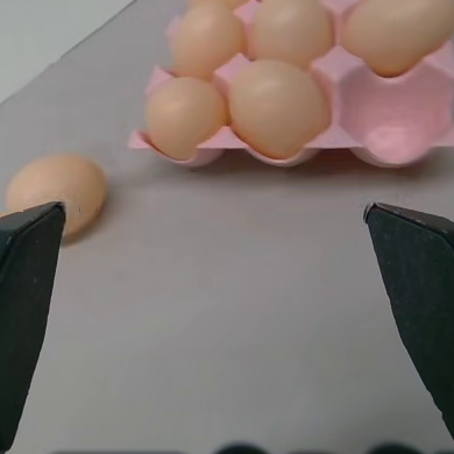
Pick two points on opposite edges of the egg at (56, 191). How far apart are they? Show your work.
Real size ~ 4.3 cm
Endpoints: (14, 175), (102, 210)
Size in pixels = sqrt((102 - 14)**2 + (210 - 175)**2) = 95 px
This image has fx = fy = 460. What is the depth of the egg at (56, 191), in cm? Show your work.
Distance = focal length * real size / size in pixels = 460 * 4.3 / 95 = 20.8 cm
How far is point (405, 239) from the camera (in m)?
0.09
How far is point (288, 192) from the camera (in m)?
0.20
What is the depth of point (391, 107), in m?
0.20
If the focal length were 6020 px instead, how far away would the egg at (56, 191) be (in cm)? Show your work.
Distance = focal length * real size / size in pixels = 6020 * 4.3 / 95 = 272.5 cm
